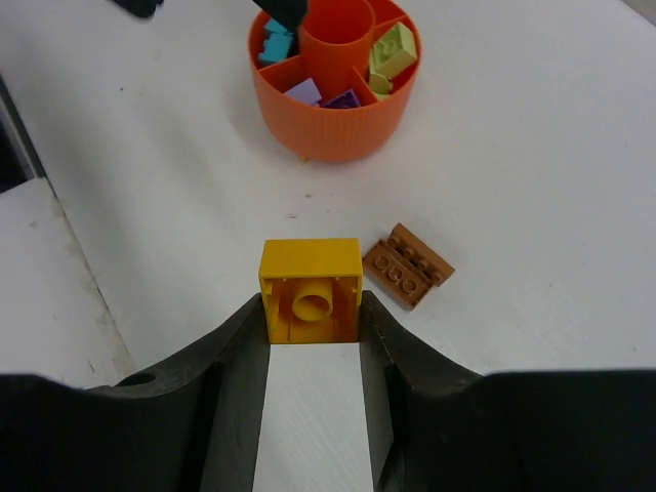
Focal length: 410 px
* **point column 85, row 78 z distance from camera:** 43.5 cm
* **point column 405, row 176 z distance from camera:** 40.5 cm
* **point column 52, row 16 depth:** 46.7 cm
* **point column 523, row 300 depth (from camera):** 36.3 cm
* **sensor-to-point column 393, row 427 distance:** 6.8 cm
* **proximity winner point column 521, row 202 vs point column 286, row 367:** point column 286, row 367
